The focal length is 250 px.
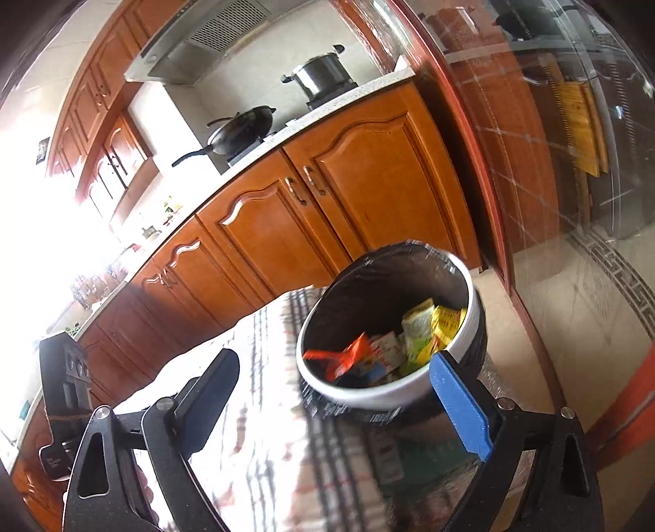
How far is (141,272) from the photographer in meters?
1.082

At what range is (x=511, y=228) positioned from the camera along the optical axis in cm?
49.6

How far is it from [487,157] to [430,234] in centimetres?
34.3

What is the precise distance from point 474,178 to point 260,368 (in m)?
0.772

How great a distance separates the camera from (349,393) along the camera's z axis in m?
0.184

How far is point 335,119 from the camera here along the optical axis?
59.1 cm

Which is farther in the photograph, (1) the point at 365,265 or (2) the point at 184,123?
(2) the point at 184,123

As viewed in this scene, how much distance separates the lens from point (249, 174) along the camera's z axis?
2.370 feet

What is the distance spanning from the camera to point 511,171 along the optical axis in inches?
14.03

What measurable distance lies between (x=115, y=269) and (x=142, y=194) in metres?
0.585

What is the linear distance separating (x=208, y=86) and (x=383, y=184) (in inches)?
45.62

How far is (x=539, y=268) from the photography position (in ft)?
1.274

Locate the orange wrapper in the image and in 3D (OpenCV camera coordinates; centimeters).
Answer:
(348, 356), at (1.7, 7.5, 23.9)

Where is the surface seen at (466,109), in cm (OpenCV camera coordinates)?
(30.0, -38.0, 40.2)

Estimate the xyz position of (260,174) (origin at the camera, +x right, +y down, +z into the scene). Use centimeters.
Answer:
(-22.2, -33.3, 71.7)

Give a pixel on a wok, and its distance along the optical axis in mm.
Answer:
(242,131), 808 mm

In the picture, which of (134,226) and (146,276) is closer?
(146,276)

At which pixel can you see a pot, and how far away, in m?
(319, 78), 0.672 m

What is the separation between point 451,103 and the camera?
0.459 meters

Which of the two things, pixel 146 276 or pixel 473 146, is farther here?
pixel 146 276
